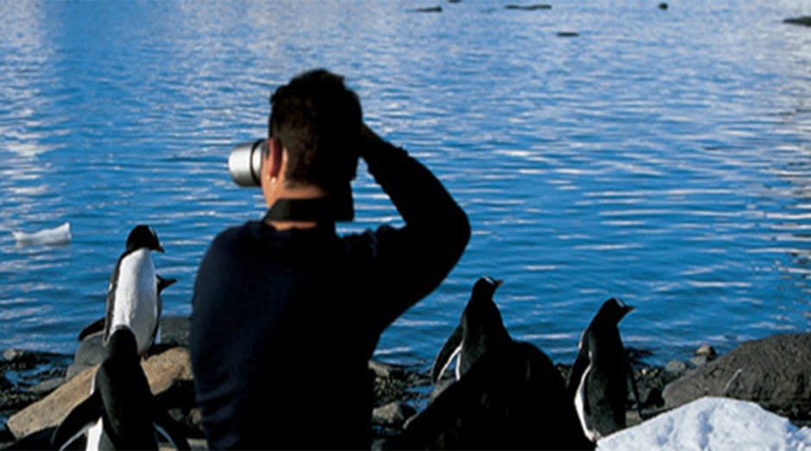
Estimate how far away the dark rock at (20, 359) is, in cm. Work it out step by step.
Opposite edges: (0, 359), (37, 360)
Physical size ≈ 25.3 cm
Size in the image = sqrt((37 - 0)^2 + (360 - 359)^2) = 37 px
Focal length ≈ 1300 px
Depth = focal length * physical size / size in the image = 1300 * 25.3 / 37 = 888.9 cm
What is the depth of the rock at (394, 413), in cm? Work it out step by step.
Opposite edges: (372, 420), (417, 411)
Physical size ≈ 26.3 cm
Size in the image = sqrt((417 - 372)^2 + (420 - 411)^2) = 46 px
Depth = focal length * physical size / size in the image = 1300 * 26.3 / 46 = 743.3 cm
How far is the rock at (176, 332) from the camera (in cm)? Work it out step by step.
Opposite edges: (159, 330), (189, 330)
Physical size ≈ 22.3 cm
Size in the image = 189 - 159 = 30 px
Depth = focal length * physical size / size in the image = 1300 * 22.3 / 30 = 966.3 cm
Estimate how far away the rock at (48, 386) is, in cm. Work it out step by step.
Opposite edges: (28, 389), (64, 381)
Physical size ≈ 23.1 cm
Size in the image = sqrt((64 - 28)^2 + (389 - 381)^2) = 37 px
Depth = focal length * physical size / size in the image = 1300 * 23.1 / 37 = 811.6 cm
